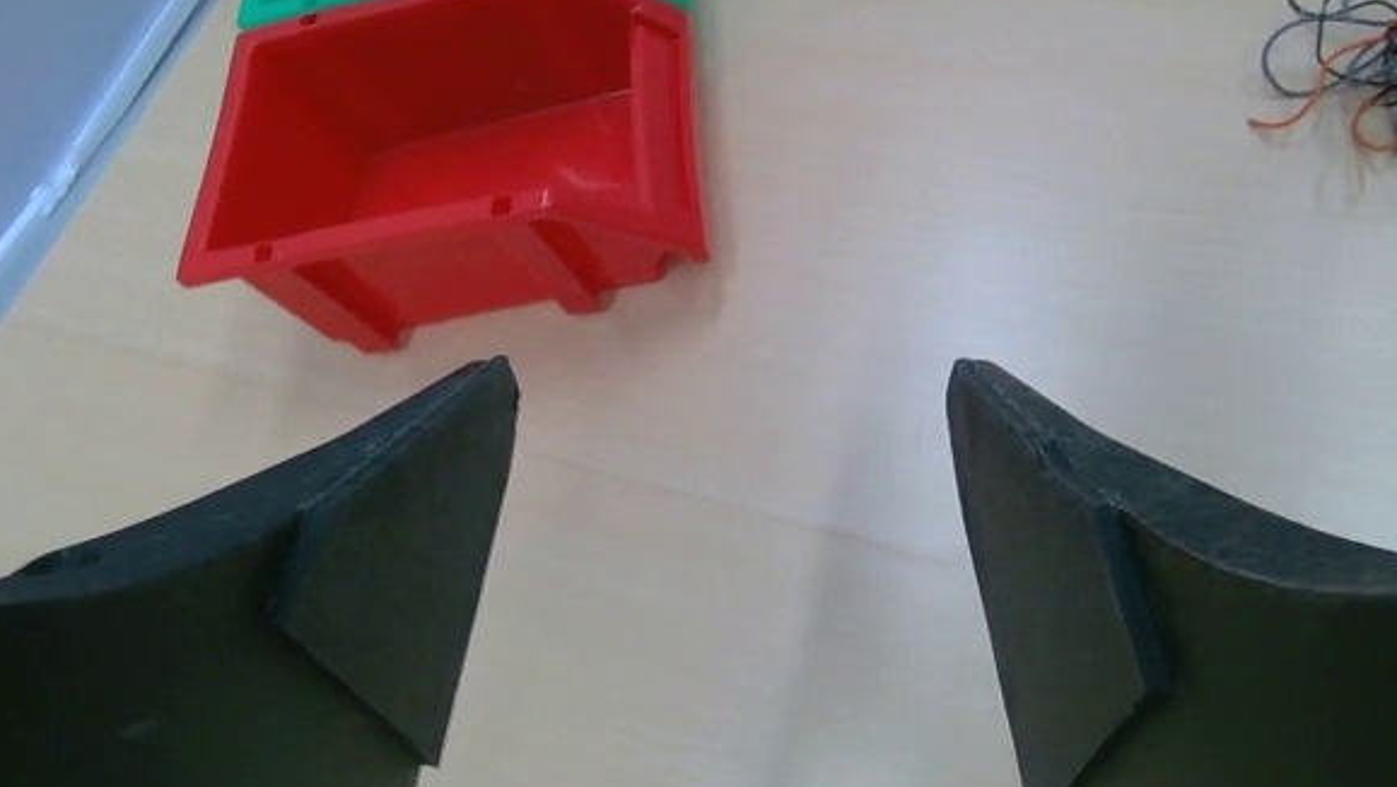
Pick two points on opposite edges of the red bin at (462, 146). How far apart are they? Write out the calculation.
Actual size ≈ 18.4 cm
Edges: (199, 201), (693, 109)
Apparent size = √((693 − 199)² + (201 − 109)²) = 502 px
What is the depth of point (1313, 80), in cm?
35.1
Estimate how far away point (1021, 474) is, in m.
0.11
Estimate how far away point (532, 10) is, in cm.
38.0
